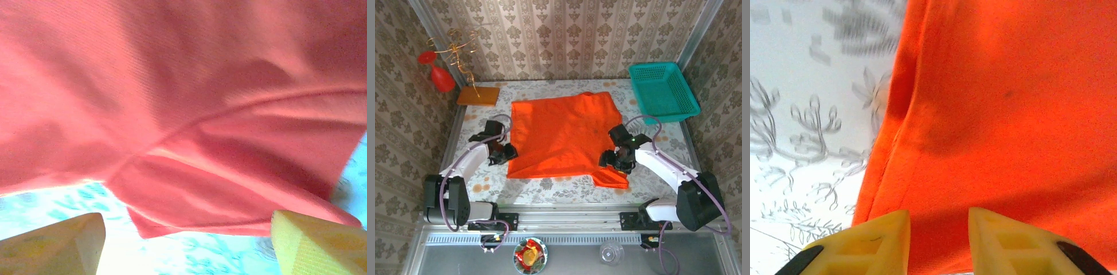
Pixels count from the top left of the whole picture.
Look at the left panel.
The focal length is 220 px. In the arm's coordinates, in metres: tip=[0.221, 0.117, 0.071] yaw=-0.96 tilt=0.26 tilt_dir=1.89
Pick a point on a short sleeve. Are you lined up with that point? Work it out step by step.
Short sleeve: pixel (229, 200)
Where the gripper would land: (208, 160)
Offset right in the picture ≈ 0.015 m
Offset up in the picture ≈ -0.031 m
Picture right, in the arm's axes = (cos(yaw), sin(yaw)) = (cos(-0.96), sin(-0.96)) = (0.574, -0.819)
Picture up, in the arm's axes = (-sin(yaw), cos(yaw)) = (0.819, 0.574)
Move = offset right × picture right + offset up × picture up = 0.015 × (0.574, -0.819) + (-0.031) × (0.819, 0.574) = (-0.017, -0.030) m
Target = tip + move = (0.221, 0.117) + (-0.017, -0.030) = (0.204, 0.087) m
Distance to move = √((-0.017)² + (-0.030)²) = 0.034 m
Lined up (within 0.02 m)? 0.034 ≥ 0.02, so no
